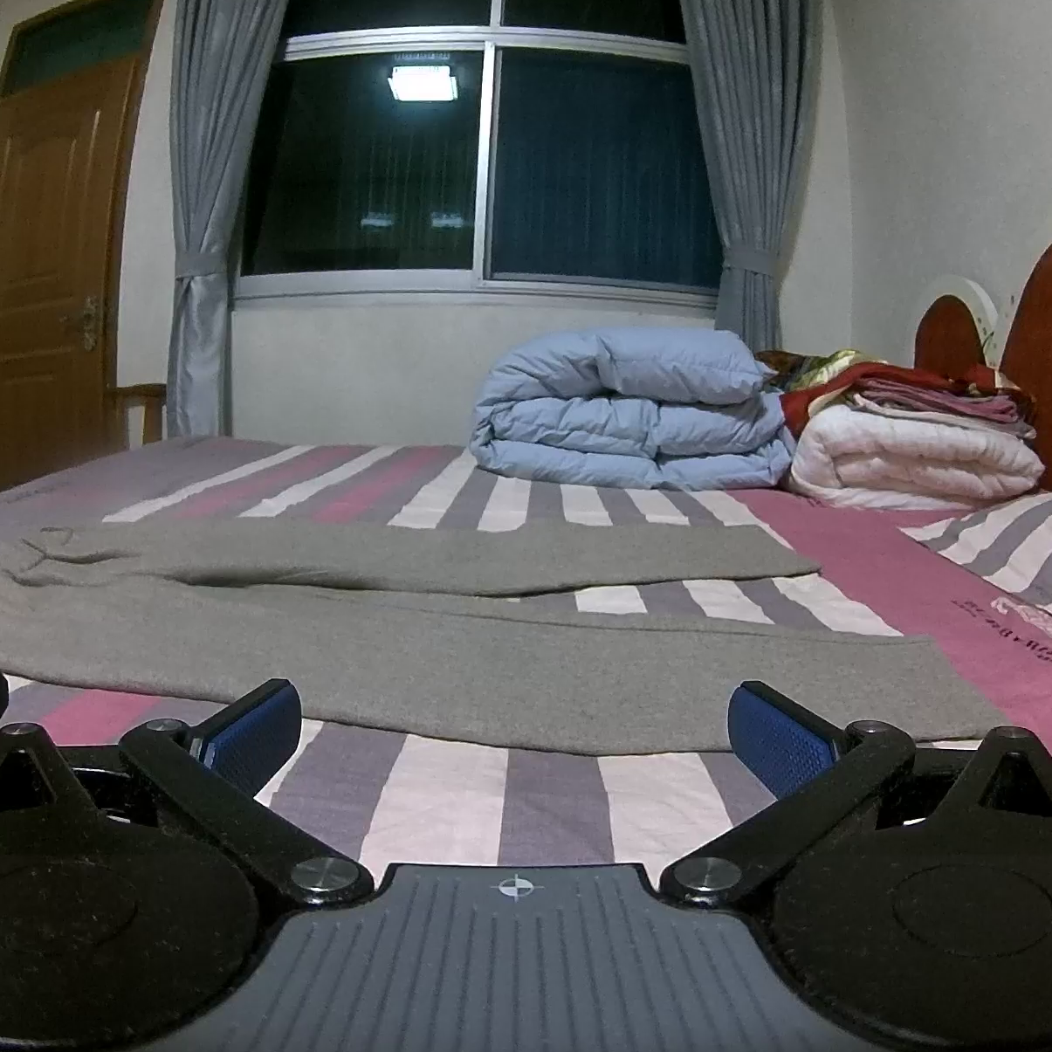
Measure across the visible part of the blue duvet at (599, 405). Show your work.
Actual span ≈ 52.2 cm
Opposite edges: (478, 402), (781, 411)
Span in the image = √((781 − 478)² + (411 − 402)²) = 303 px
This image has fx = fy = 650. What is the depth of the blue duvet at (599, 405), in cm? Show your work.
Distance = focal length × actual span ÷ span in the image = 650 × 52.2 ÷ 303 = 112.0 cm
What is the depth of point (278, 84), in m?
1.74
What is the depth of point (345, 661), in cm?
41.2
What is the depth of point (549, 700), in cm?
38.0
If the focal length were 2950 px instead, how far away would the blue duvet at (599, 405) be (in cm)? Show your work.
Distance = focal length × actual span ÷ span in the image = 2950 × 52.2 ÷ 303 = 508.2 cm
